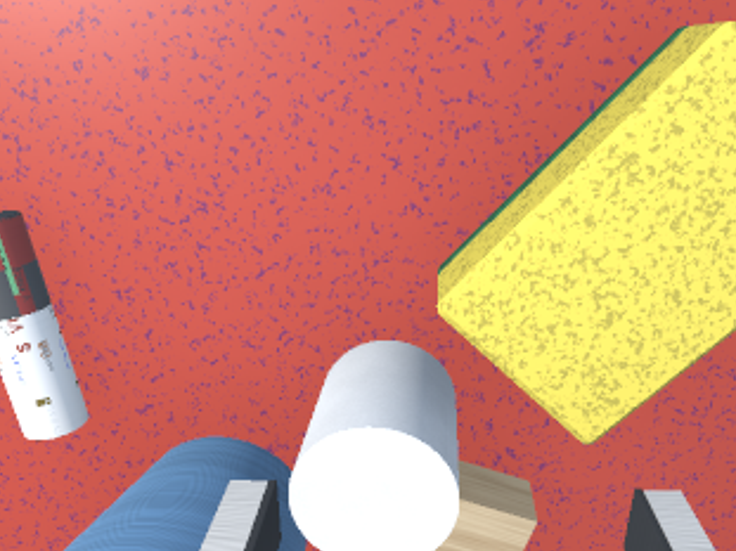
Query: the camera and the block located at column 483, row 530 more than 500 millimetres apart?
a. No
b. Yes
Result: a
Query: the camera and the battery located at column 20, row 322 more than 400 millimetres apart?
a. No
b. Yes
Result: a
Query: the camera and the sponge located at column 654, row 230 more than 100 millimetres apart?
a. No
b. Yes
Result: b
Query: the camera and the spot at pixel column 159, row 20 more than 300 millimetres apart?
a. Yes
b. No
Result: b
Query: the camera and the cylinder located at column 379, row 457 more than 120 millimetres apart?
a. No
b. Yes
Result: b
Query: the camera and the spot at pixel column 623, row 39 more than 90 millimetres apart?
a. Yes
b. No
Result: a
